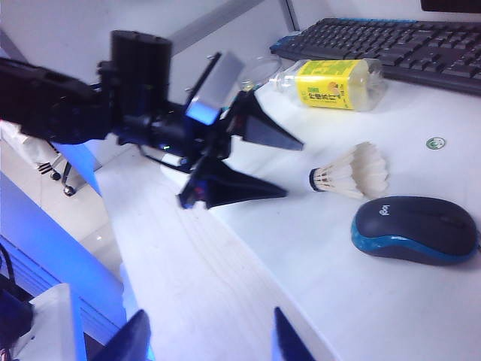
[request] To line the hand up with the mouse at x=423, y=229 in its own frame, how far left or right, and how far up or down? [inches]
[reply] right by 5.8, down by 3.7
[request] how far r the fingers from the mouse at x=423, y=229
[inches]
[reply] 9.1
